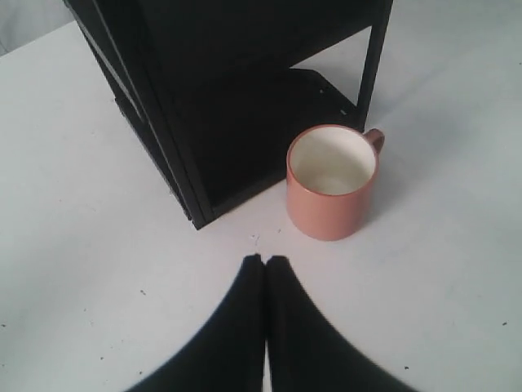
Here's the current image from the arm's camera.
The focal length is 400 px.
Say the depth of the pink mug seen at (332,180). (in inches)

Around 17.5in.

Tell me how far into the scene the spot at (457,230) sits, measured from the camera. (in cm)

Close to 40.4cm.

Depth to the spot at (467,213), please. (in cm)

Depth: 41.3cm.

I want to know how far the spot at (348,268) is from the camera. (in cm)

It's 38.9cm away.

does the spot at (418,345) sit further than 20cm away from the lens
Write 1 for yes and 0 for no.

1

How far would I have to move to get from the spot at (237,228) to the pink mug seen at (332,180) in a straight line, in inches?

The distance is about 4.6in.

